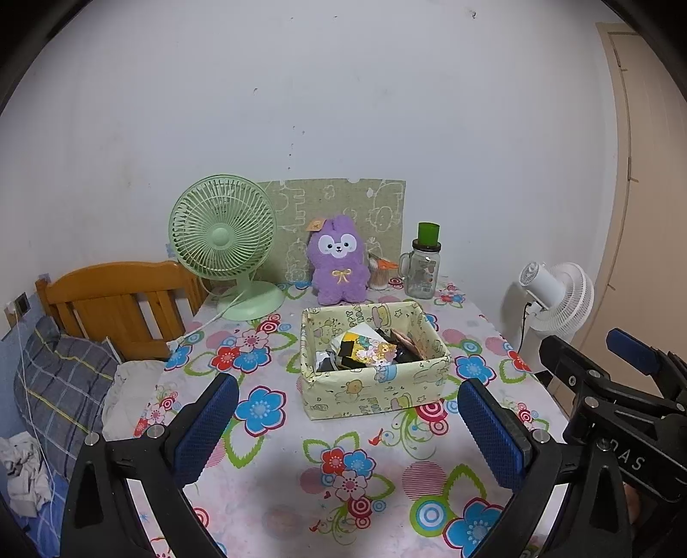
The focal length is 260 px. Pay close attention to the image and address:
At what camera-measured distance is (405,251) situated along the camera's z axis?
0.742 metres

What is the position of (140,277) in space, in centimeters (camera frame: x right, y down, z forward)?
(-63.1, -7.0, 62.5)

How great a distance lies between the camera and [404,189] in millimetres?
654

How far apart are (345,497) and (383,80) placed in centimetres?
83.6

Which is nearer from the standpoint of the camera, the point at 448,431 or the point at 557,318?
the point at 448,431

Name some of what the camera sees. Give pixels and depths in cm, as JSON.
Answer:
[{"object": "pale yellow cartoon-print fabric box", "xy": [378, 389], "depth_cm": 32.1}, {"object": "flower-patterned tablecloth", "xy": [352, 468], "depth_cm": 28.4}]

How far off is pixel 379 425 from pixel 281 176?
23.28 inches

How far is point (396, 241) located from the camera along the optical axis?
2.375ft

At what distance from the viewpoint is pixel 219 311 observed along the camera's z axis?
0.594 m

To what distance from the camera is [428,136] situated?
583 mm

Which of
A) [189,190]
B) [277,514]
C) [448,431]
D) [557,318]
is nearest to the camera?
[277,514]

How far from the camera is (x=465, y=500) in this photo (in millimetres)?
227

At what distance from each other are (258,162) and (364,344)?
522 mm

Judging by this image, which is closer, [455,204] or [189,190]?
[189,190]

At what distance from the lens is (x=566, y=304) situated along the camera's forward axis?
61.4 cm

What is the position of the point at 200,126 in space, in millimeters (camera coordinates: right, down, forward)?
(-375, -446, 493)

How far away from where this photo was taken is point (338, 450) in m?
0.308

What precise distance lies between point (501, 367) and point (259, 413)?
43.3 cm
